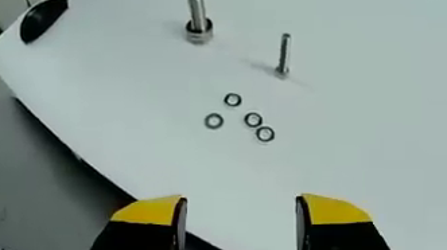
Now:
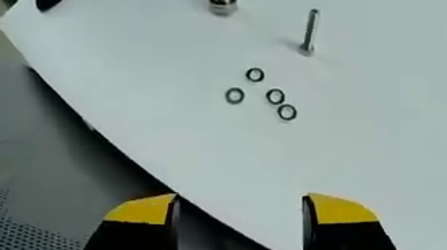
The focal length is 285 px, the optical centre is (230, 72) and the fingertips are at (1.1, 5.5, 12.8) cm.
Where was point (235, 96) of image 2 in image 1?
[214, 121]
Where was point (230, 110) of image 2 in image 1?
[210, 136]
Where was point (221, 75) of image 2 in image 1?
[199, 102]
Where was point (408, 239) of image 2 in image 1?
[402, 244]
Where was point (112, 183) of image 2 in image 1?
[101, 212]
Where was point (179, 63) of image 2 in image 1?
[159, 92]
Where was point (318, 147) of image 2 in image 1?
[298, 165]
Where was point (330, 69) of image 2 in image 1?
[307, 89]
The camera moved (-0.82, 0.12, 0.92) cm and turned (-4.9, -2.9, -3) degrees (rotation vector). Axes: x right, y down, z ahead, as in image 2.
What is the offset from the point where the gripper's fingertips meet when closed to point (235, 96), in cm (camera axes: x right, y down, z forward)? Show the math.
Same point in image 1: (214, 121)
Lens distortion: small
Corrected for the turn = (214, 121) rotated by (4.9, 2.9, 3) degrees = (227, 96)
Disparity in x = 227 - 235 = -8 px, too small to triangulate
Depth: about 28.6 cm
Right of the camera = (x - centre x) * depth / focal length = (235 - 230) * 28.6 / 285 = 0.5 cm
Down from the camera = (y - centre y) * depth / focal length = (96 - 72) * 28.6 / 285 = 2.4 cm
From the fingertips = (right, down, depth) - fingertips = (0.5, 2.4, 28.6) - (1.1, 5.5, 12.8) = (-0.6, -3.1, 15.8) cm
Between the fingers? no
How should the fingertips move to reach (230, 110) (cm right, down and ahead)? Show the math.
Same point in image 1: (210, 136)
Lens distortion: small
Corrected for the turn = (210, 136) rotated by (4.9, 2.9, 3) degrees = (222, 110)
Disparity in x = 222 - 230 = -8 px, too small to triangulate
Depth: about 27.7 cm
Right of the camera = (x - centre x) * depth / focal length = (230 - 230) * 27.7 / 285 = 0.0 cm
Down from the camera = (y - centre y) * depth / focal length = (110 - 72) * 27.7 / 285 = 3.7 cm
From the fingertips = (right, down, depth) - fingertips = (0.0, 3.7, 27.7) - (1.1, 5.5, 12.8) = (-1.1, -1.8, 14.9) cm
Between the fingers? no
